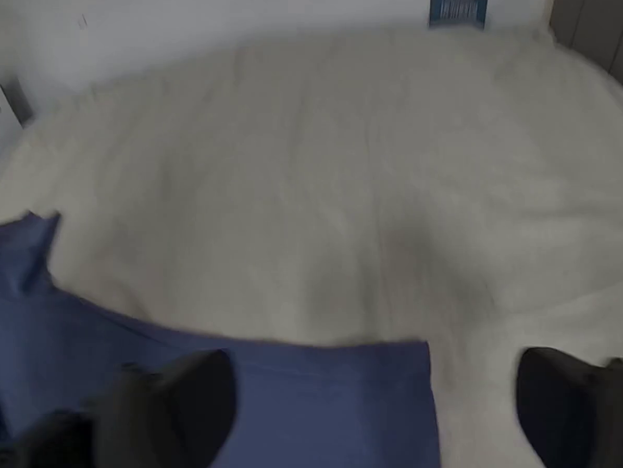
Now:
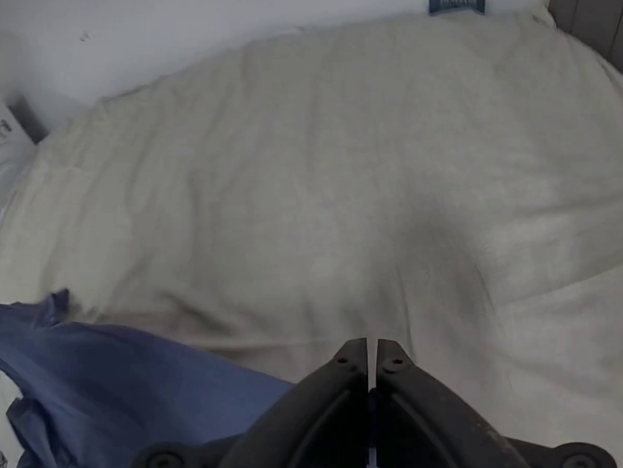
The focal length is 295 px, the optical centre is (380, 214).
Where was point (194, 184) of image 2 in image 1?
[168, 171]
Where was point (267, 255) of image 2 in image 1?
[236, 250]
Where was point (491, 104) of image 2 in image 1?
[491, 108]
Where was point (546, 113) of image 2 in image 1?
[548, 120]
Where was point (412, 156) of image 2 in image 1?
[406, 153]
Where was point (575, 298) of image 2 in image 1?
[586, 311]
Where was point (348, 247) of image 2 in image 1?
[329, 245]
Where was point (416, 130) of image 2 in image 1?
[412, 128]
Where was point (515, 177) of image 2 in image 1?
[517, 180]
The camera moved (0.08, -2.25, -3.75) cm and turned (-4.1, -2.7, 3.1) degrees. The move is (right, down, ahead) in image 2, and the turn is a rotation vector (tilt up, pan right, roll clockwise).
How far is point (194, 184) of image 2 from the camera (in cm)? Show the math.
Same point in image 1: (168, 171)
Lens distortion: too large to triangulate
Depth by eye ≈ 36.4 cm
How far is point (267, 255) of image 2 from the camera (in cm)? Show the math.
Same point in image 1: (236, 250)
Lens distortion: too large to triangulate
Depth by eye ≈ 29.5 cm
